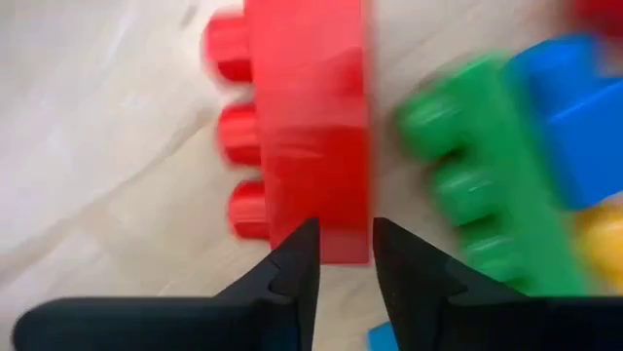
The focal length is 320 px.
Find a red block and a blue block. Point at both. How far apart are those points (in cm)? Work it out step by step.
Red block: pixel (286, 47), depth ~ 9.8 cm
Blue block: pixel (576, 97), depth ~ 11.3 cm
Difference across the image ~ 10.4 cm
Depth difference = 11.3 - 9.8 = 1.5 cm
Straight-line distance = sqrt(difference across the image**2 + depth difference**2) = sqrt(10.4**2 + 1.5**2) = 10.5 cm
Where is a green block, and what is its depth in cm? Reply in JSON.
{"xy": [461, 120], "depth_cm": 11.6}
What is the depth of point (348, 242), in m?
0.116
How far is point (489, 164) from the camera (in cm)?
11.9
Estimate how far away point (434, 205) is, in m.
0.152
